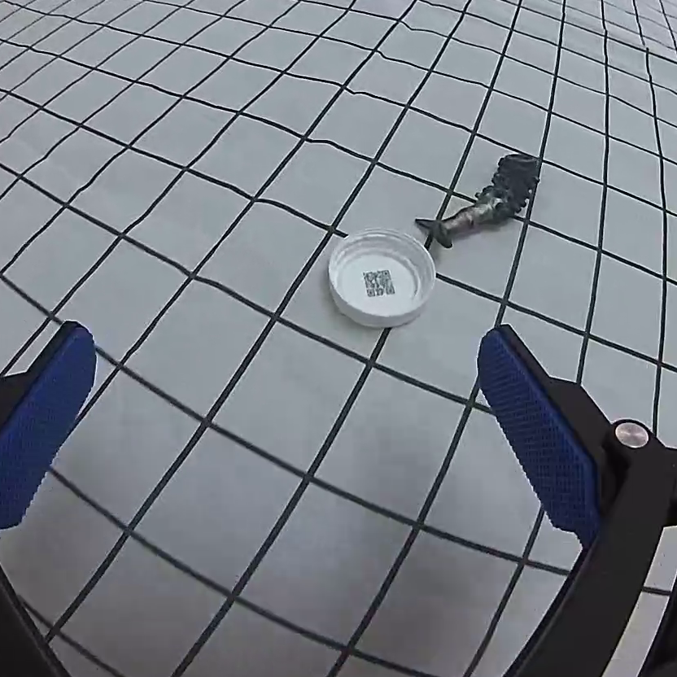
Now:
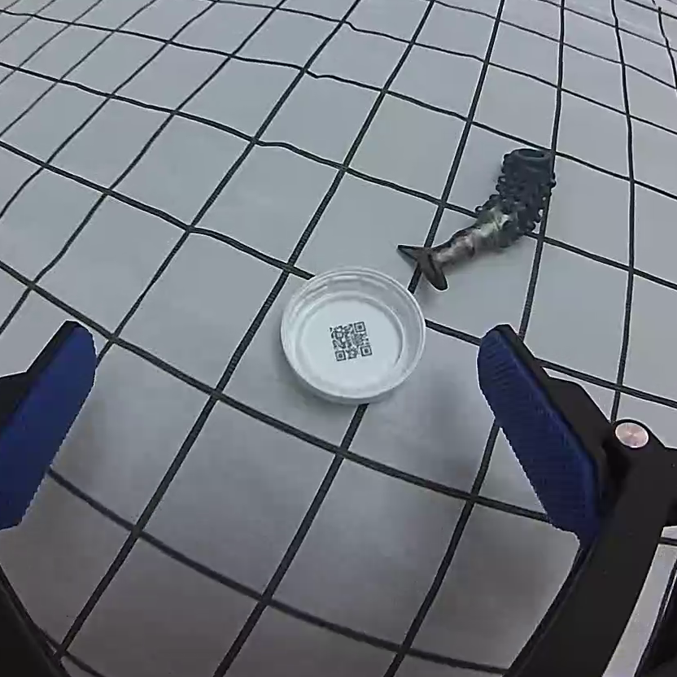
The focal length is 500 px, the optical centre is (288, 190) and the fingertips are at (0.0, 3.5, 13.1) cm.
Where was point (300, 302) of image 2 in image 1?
[341, 252]
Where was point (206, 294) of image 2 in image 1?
[269, 246]
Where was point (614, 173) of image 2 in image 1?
[591, 179]
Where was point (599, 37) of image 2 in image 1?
[589, 72]
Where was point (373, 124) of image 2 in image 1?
[398, 131]
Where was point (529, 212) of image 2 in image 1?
[516, 198]
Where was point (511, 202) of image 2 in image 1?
[502, 189]
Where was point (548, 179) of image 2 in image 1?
[533, 176]
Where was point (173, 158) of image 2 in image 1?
[240, 146]
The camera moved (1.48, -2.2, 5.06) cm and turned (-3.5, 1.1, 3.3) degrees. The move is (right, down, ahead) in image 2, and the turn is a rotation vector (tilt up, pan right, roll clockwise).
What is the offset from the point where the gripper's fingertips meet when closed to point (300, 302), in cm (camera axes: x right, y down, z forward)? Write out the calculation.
Same point in image 1: (341, 252)
Lens distortion: small
With the camera's turn undone = (341, 252) rotated by (3.5, -1.1, -3.3) degrees = (334, 218)
Shift in y = 218 - 302 = -84 px
Pixels from centre = 218 - 190 = 28 px
Depth = (focal length * move down - pixels from centre * move ahead) / shift = (500 * (-2.2) - 28 * 5.06) / (-84) = (-1100 - 141.68) / (-84) = -1241.68 / (-84) = 14.8 cm
Right of the camera = (x - centre x) * depth / focal length = (300 - 288) * 14.8 / 500 = 0.4 cm
Down from the camera = (y - centre y) * depth / focal length = (302 - 190) * 14.8 / 500 = 3.3 cm
From the fingertips = (right, down, depth) - fingertips = (0.4, 3.3, 14.8) - (0.0, 3.5, 13.1) = (0.4, -0.2, 1.7) cm
Would closing now pinch that exact spot? no
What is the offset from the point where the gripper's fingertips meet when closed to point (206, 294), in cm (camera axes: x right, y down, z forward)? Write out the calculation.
Same point in image 1: (269, 246)
Lens distortion: small
With the camera's turn undone = (269, 246) rotated by (3.5, -1.1, -3.3) degrees = (262, 217)
Shift in y = 217 - 294 = -77 px
Pixels from centre = 217 - 190 = 27 px
Depth = (focal length * move down - pixels from centre * move ahead) / shift = (500 * (-2.2) - 27 * 5.06) / (-77) = (-1100 - 136.62) / (-77) = -1236.62 / (-77) = 16.1 cm
Right of the camera = (x - centre x) * depth / focal length = (206 - 288) * 16.1 / 500 = -2.6 cm
Down from the camera = (y - centre y) * depth / focal length = (294 - 190) * 16.1 / 500 = 3.3 cm
From the fingertips = (right, down, depth) - fingertips = (-2.6, 3.3, 16.1) - (0.0, 3.5, 13.1) = (-2.6, -0.2, 3.0) cm
Would closing now pinch that exact spot? no
